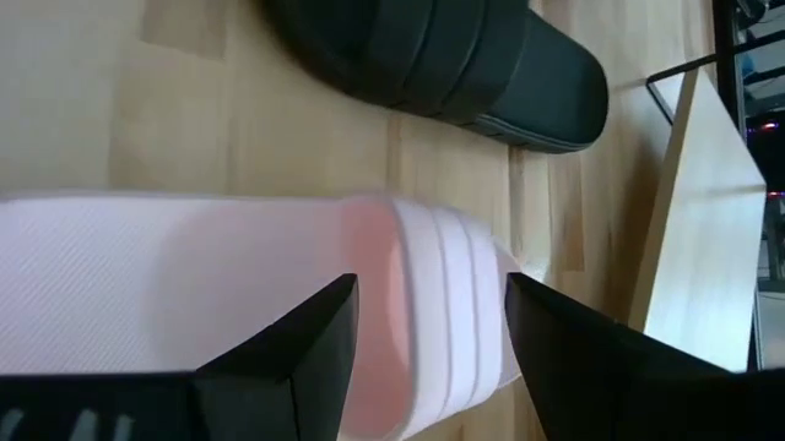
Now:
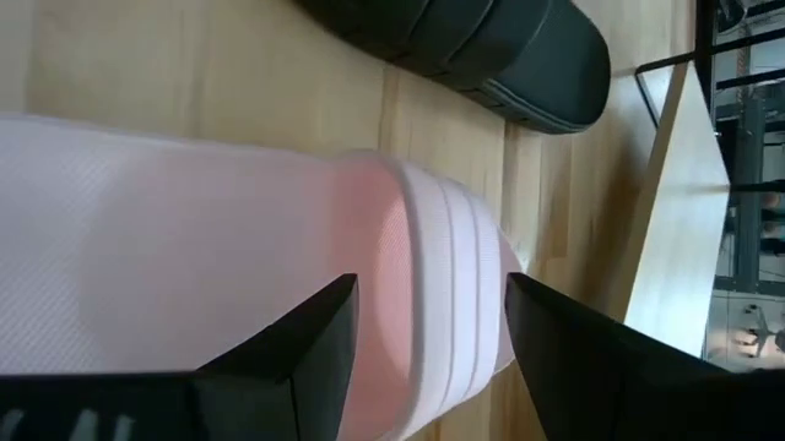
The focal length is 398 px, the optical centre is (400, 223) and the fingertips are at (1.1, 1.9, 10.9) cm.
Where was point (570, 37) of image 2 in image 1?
[561, 62]
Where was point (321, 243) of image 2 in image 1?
[338, 269]
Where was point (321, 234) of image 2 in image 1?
[337, 262]
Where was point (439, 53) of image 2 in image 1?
[429, 99]
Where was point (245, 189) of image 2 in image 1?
[273, 228]
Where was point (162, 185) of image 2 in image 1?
[210, 230]
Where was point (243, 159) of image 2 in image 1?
[270, 205]
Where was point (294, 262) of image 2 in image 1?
[316, 287]
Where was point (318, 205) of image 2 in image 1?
[333, 237]
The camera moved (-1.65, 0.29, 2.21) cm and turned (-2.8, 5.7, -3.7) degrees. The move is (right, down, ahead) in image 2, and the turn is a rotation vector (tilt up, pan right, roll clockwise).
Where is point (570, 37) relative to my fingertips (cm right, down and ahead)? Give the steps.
Match in image 1: (561, 62)
Lens distortion: small
Without the rotation = (561, 62) rotated by (2.8, -5.7, 3.7) degrees = (530, 55)
Disparity in x = 530 − 570 = -40 px
Pixels from centre = 530 − 400 = 130 px
Depth = (focal length × move right − pixels from centre × move ahead) / disparity = (398 × (-1.65) − 130 × 2.21) / (-40) = (-656.7 − 287.3) / (-40) = -944 / (-40) = 23.6 cm
Right of the camera ≈ 10.2 cm
Down from the camera ≈ -11.2 cm
Offset = (right, down, depth) − fingertips = (10.2, -11.2, 23.6) − (1.1, 1.9, 10.9) = (9.1, -13.1, 12.7) cm
If I closed now, would that point be between the fingertips? no
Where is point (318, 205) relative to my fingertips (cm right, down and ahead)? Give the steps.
Match in image 1: (333, 237)
Lens distortion: small
Without the rotation = (333, 237) rotated by (2.8, -5.7, 3.7) degrees = (291, 212)
Disparity in x = 291 − 318 = -27 px
Pixels from centre = 291 − 400 = -109 px
Depth = (focal length × move right − pixels from centre × move ahead) / disparity = (398 × (-1.65) − (-109) × 2.21) / (-27) = (-656.7 − (-240.89)) / (-27) = -415.81 / (-27) = 15.4 cm
Right of the camera = (x − centre x) × depth / focal length = (318 − 400) × 15.4 / 398 = -3.2 cm
Down from the camera = (y − centre y) × depth / focal length = (205 − 223) × 15.4 / 398 = -0.7 cm
Offset = (right, down, depth) − fingertips = (-3.2, -0.7, 15.4) − (1.1, 1.9, 10.9) = (-4.3, -2.6, 4.5) cm
If I closed now, would that point be between the fingertips? no
